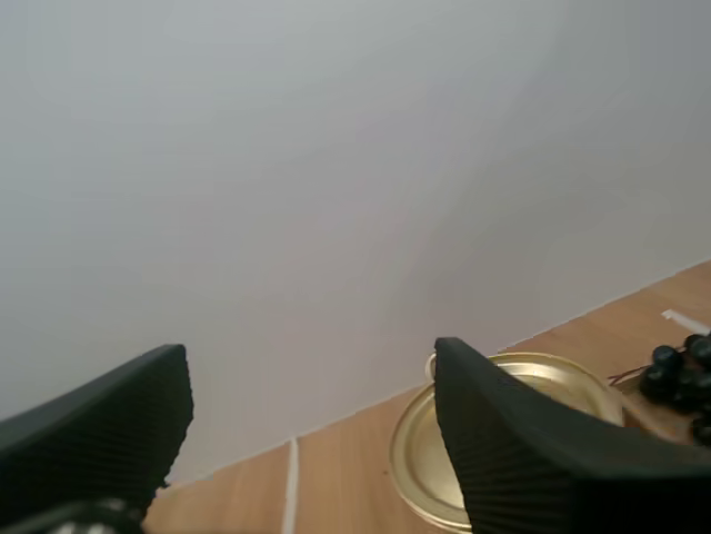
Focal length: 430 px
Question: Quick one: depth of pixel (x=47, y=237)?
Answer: roughly 457mm

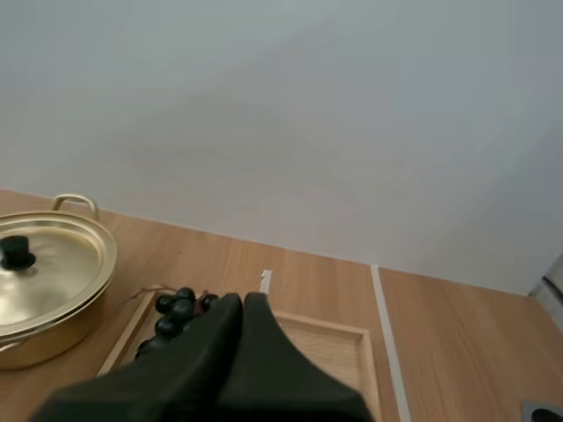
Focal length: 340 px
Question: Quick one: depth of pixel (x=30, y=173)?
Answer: roughly 513mm

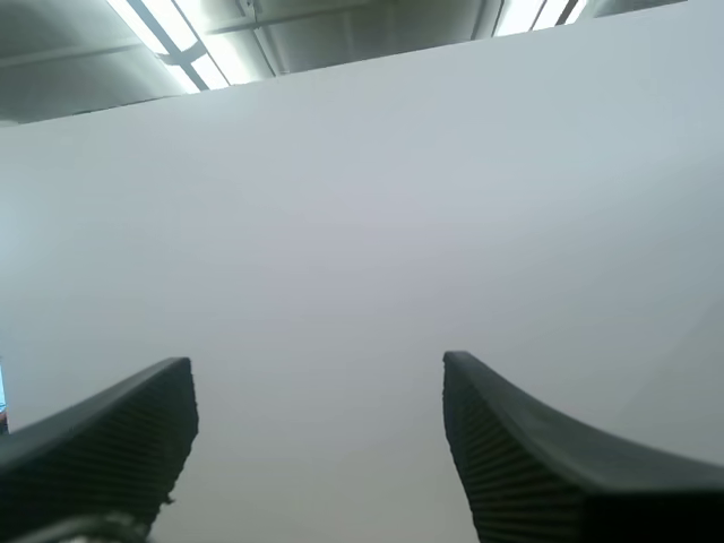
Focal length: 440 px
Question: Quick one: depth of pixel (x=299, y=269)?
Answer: roughly 557mm

